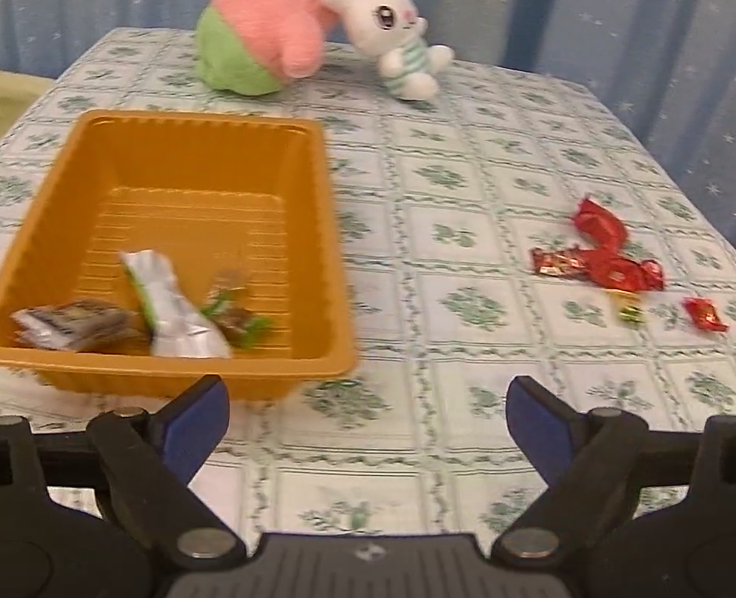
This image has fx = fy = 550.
Between the surface at (426, 451) and the surface at (16, 61), the distance is 1.332 m.
The camera is separated from the surface at (289, 516) by 0.284 m.
The surface at (16, 61) sits deeper in the scene than the surface at (126, 336), by 0.732 m.
The depth of the surface at (264, 311) is 0.385 m.
The surface at (558, 24) appears at a camera distance of 0.836 m.
The surface at (289, 516) lies at a distance from the surface at (305, 89) of about 0.525 m.
The actual distance between the surface at (126, 336) and the surface at (264, 311) is close to 0.100 m.
